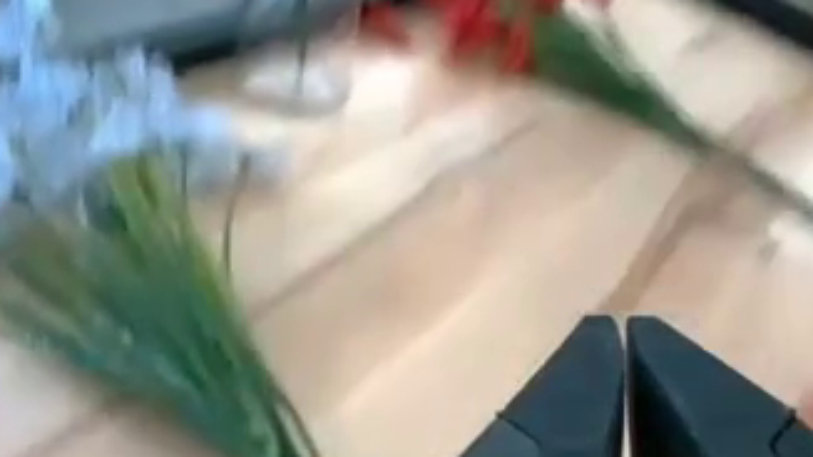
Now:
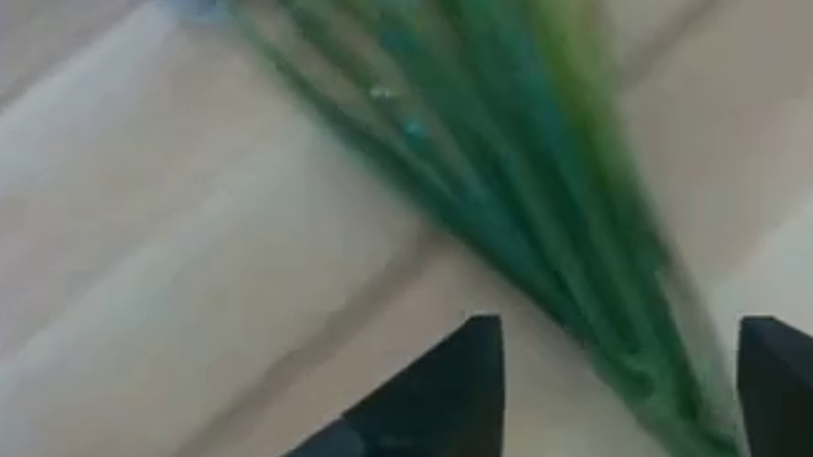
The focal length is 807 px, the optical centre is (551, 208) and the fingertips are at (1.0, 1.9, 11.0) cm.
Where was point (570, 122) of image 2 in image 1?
[211, 302]
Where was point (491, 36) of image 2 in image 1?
[164, 267]
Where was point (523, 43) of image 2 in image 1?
[185, 266]
